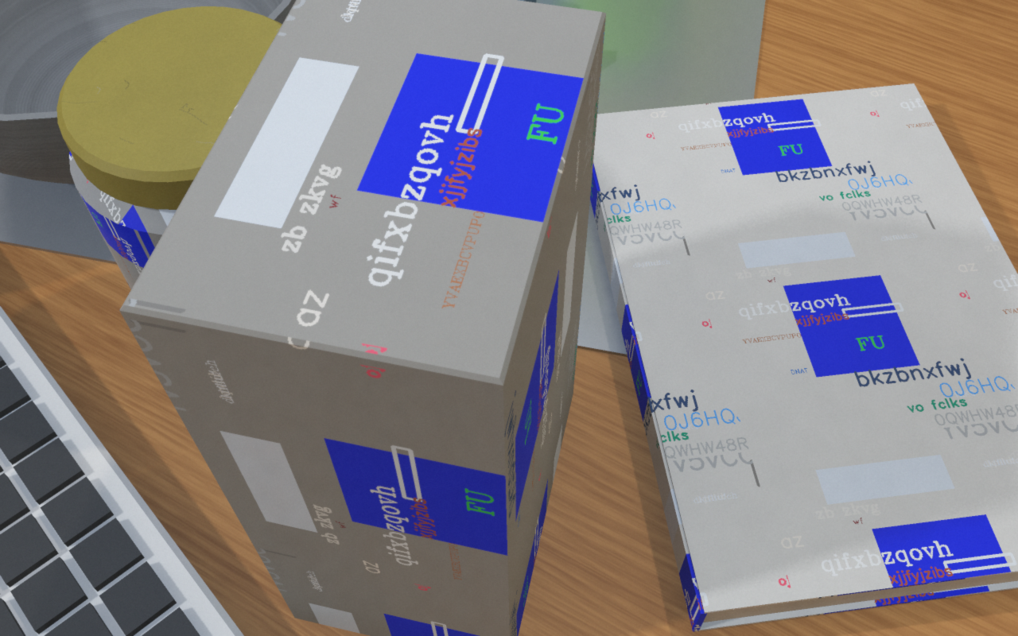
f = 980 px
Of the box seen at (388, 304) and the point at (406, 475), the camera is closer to the box seen at (388, 304).
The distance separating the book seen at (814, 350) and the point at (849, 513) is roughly 6.0 cm.
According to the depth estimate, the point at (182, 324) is 17.0 cm from the camera.
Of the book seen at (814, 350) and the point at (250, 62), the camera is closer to the point at (250, 62).
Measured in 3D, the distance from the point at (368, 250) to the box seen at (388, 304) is 1.3 cm.
